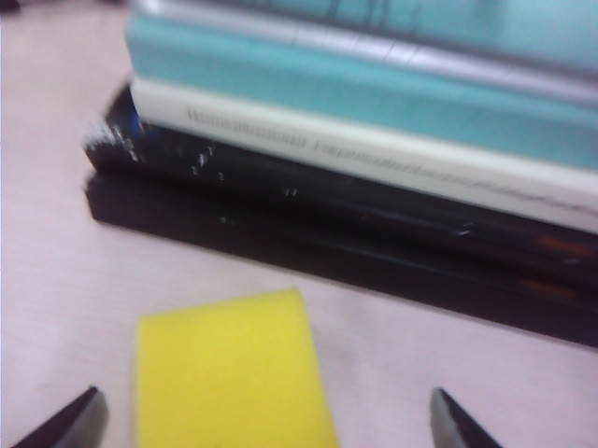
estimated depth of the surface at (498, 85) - 0.183 metres
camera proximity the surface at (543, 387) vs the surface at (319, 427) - the surface at (319, 427)
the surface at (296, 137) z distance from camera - 0.203 metres
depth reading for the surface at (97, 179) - 0.215 metres
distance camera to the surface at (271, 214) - 0.212 metres
